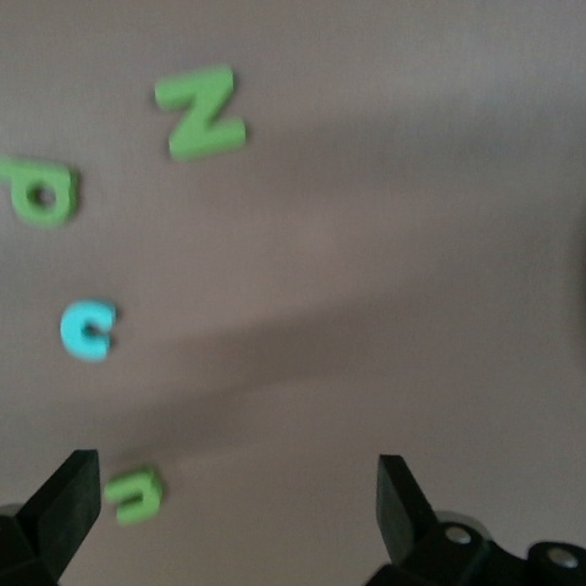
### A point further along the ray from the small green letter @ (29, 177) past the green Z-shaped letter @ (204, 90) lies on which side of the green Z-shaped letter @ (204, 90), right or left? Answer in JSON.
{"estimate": "right"}

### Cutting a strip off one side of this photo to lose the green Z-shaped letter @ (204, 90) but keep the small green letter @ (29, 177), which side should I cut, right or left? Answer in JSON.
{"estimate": "right"}

